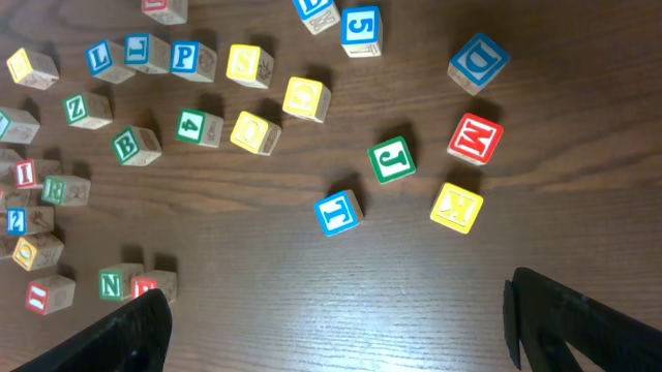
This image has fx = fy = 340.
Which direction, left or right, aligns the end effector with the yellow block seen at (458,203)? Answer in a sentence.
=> I'd say right.
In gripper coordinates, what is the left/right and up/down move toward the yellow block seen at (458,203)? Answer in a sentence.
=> Shift 97 mm right and 46 mm down.
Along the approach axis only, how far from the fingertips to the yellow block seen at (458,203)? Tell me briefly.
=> 151 mm in the pointing direction.
